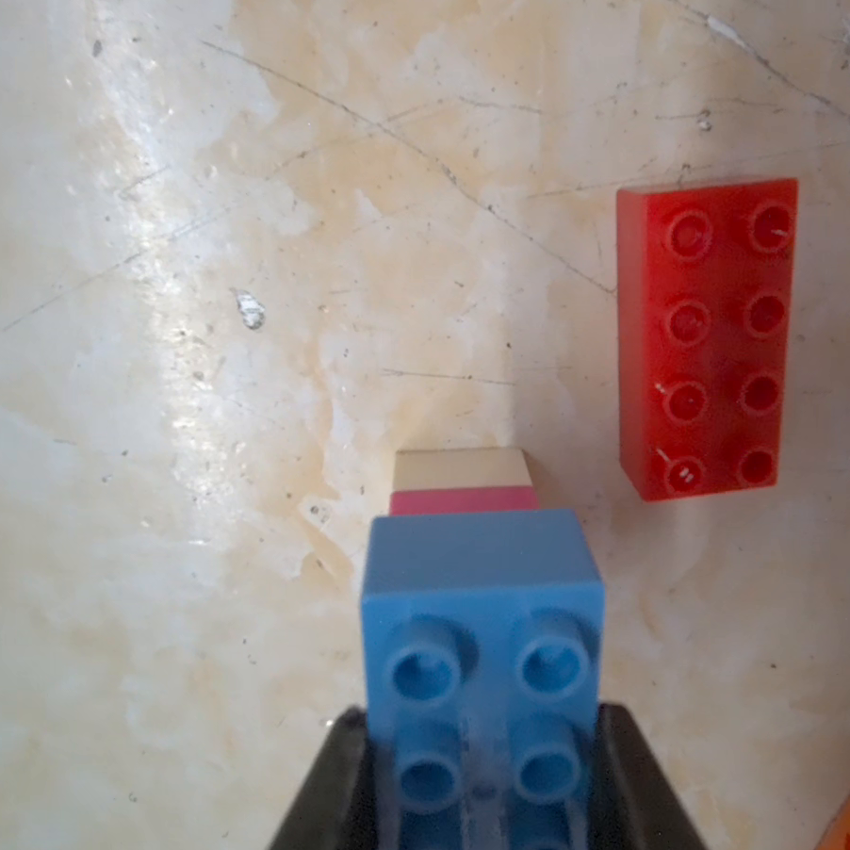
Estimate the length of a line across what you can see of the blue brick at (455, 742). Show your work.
True size ≈ 2.9 cm
Opposite edges: (374, 746), (590, 736)
Size in the image = √((590 − 374)² + (746 − 736)²) = 216 px
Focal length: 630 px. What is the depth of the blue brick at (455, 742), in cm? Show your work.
Depth = focal length × true size / size in the image = 630 × 2.9 / 216 = 8.5 cm
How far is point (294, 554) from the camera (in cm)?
16.3
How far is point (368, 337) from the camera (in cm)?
14.7
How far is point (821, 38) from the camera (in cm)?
13.5
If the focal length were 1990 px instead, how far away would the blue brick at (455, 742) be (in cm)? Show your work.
Depth = focal length × true size / size in the image = 1990 × 2.9 / 216 = 26.7 cm
